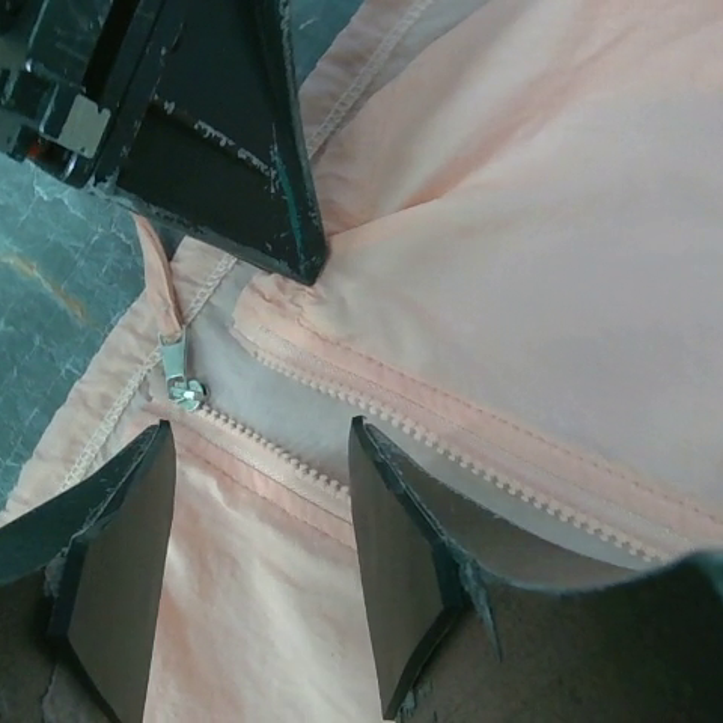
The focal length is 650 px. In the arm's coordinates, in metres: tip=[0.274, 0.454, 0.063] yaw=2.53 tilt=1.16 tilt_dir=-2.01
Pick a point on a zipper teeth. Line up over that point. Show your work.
Zipper teeth: pixel (330, 390)
Spot straight below the gripper: (323, 455)
Error right in the picture ≈ 0.003 m
Error up in the picture ≈ 0.019 m
Picture right, in the arm's axes = (cos(yaw), sin(yaw)) = (cos(2.53), sin(2.53)) = (-0.819, 0.574)
Picture up, in the arm's axes = (-sin(yaw), cos(yaw)) = (-0.574, -0.819)
Move = error right · picture right + error up · picture up = 0.003 · (-0.819, 0.574) + 0.019 · (-0.574, -0.819) = (-0.013, -0.014) m
Goal = tip + move = (0.274, 0.454) + (-0.013, -0.014) = (0.261, 0.440) m
Length of the move = √((-0.013)² + (-0.014)²) = 0.019 m
Lined up before the move (within 0.02 m)? 0.019 < 0.02, so yes
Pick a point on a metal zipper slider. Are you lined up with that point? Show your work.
Metal zipper slider: pixel (184, 390)
Spot straight below the gripper: (323, 455)
Error right in the picture ≈ -0.046 m
Error up in the picture ≈ 0.022 m
Picture right, in the arm's axes = (cos(yaw), sin(yaw)) = (cos(2.53), sin(2.53)) = (-0.819, 0.574)
Picture up, in the arm's axes = (-sin(yaw), cos(yaw)) = (-0.574, -0.819)
Move = error right · picture right + error up · picture up = -0.046 · (-0.819, 0.574) + 0.022 · (-0.574, -0.819) = (0.025, -0.044) m
Goal = tip + move = (0.274, 0.454) + (0.025, -0.044) = (0.299, 0.410) m
Length of the move = √(0.025² + (-0.044)²) = 0.051 m
Lined up (within 0.02 m)? 0.051 ≥ 0.02, so no
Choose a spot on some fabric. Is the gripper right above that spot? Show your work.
Fabric: pixel (606, 305)
Spot straight below the gripper: (323, 455)
Error right in the picture ≈ 0.079 m
Error up in the picture ≈ 0.035 m
Picture right, in the arm's axes = (cos(yaw), sin(yaw)) = (cos(2.53), sin(2.53)) = (-0.819, 0.574)
Picture up, in the arm's axes = (-sin(yaw), cos(yaw)) = (-0.574, -0.819)
Move = error right · picture right + error up · picture up = 0.079 · (-0.819, 0.574) + 0.035 · (-0.574, -0.819) = (-0.085, 0.017) m
Goal = tip + move = (0.274, 0.454) + (-0.085, 0.017) = (0.189, 0.471) m
Length of the move = √((-0.085)² + 0.017²) = 0.087 m
Lined up (within 0.02 m)? 0.087 ≥ 0.02, so no
